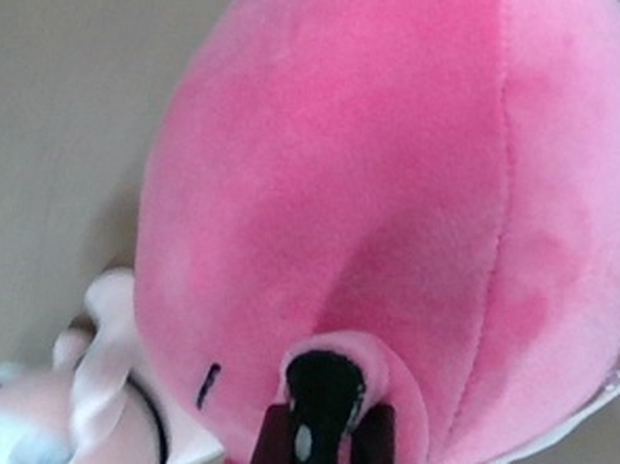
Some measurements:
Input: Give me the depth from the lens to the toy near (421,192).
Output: About 15.9 centimeters from the camera.
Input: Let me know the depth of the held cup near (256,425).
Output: I can't spot any held cup.
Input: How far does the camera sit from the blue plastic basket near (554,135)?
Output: I don't see a blue plastic basket.
